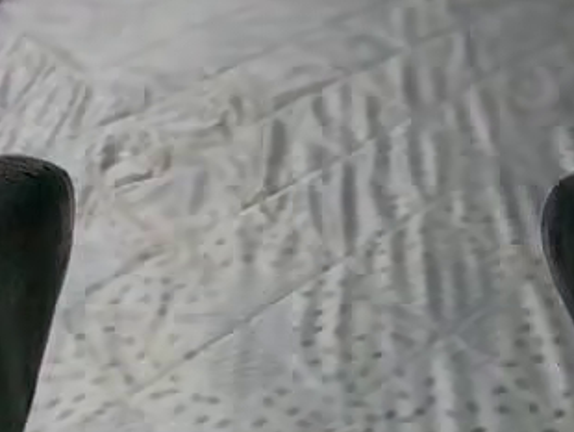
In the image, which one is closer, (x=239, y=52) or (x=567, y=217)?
(x=567, y=217)

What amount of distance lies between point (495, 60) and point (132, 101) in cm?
38.4

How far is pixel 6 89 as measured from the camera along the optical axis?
0.78 m

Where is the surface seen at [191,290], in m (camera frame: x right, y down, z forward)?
(-0.071, 0.055, 0.568)

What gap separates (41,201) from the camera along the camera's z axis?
91 millimetres

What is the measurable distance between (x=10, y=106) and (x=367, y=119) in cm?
36.0

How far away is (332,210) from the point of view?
0.63 meters

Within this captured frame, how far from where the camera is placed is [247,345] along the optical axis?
52.9 centimetres

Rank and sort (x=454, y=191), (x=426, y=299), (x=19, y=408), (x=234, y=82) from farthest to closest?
(x=234, y=82), (x=454, y=191), (x=426, y=299), (x=19, y=408)

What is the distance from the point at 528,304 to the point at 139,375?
27.7cm

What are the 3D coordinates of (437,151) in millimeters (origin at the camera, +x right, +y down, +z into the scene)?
(136, -59, 685)

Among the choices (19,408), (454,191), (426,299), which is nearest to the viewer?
(19,408)

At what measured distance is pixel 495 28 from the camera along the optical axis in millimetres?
847

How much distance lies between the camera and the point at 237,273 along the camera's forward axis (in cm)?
57.9

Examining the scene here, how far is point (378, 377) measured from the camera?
0.51 metres

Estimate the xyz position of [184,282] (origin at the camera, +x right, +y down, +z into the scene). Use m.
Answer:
(-0.077, 0.050, 0.574)

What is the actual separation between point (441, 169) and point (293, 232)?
0.15 m

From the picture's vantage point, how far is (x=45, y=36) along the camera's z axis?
2.823 ft

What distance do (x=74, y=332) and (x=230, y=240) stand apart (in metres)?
0.14

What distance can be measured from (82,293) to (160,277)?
59mm

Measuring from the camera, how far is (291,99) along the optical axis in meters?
0.75

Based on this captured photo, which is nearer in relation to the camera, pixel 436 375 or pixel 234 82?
pixel 436 375

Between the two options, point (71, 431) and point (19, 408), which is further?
point (71, 431)
